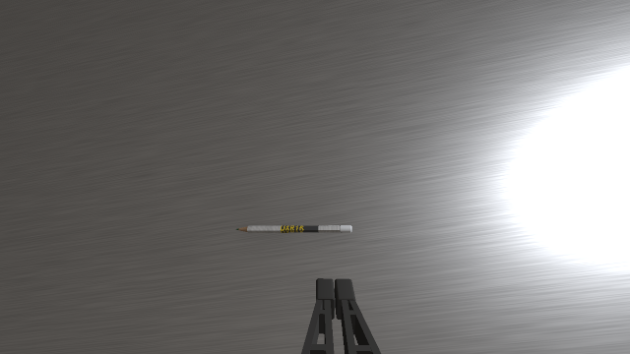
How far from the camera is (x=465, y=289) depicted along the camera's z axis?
27.5 centimetres

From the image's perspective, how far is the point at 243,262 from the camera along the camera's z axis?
320 millimetres

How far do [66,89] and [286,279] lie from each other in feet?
1.612

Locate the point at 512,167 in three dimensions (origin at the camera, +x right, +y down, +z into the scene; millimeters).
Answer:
(214, -10, 312)

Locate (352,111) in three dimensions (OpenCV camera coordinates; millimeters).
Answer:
(49, -85, 372)

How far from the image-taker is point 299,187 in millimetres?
344

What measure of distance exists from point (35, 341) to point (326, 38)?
0.522 meters

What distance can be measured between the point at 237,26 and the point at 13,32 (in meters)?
0.482

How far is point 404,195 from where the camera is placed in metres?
0.320

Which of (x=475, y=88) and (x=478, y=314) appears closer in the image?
(x=478, y=314)

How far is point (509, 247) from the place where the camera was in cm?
28.3

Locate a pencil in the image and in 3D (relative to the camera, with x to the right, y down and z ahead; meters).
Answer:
[298, 229], at (-0.018, 0.058, 0.316)

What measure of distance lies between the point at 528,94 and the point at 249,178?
1.146ft

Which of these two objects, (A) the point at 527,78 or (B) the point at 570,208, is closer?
(B) the point at 570,208

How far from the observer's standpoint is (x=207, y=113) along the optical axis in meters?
0.410

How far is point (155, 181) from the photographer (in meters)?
0.380

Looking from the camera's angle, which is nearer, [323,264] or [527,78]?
[323,264]

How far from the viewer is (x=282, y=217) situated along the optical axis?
332 millimetres
